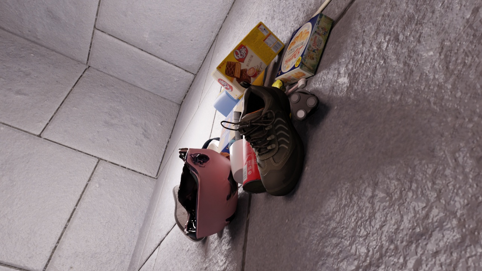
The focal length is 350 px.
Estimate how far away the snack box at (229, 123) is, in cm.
102.7
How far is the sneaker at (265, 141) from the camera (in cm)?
66.7
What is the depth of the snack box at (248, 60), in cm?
104.9
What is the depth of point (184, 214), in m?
1.11
